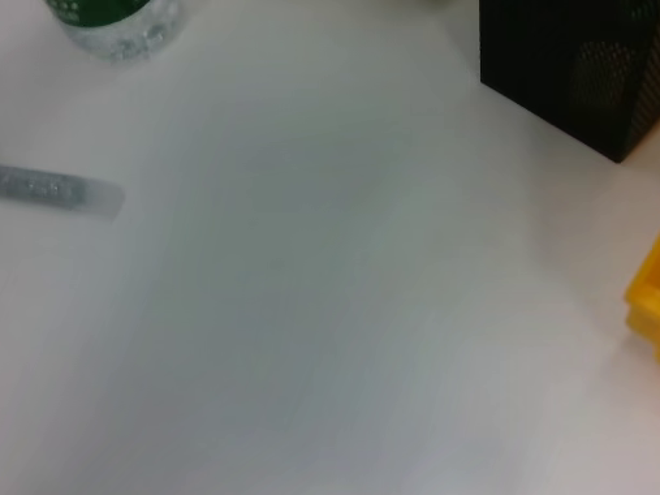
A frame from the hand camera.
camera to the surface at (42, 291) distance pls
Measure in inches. 13.4
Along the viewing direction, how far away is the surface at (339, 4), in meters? 0.382
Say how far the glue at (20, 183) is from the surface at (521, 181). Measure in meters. 0.219
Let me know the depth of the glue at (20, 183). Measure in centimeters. 35.4
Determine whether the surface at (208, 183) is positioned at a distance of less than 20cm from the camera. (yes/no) No
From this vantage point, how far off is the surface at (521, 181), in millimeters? 323
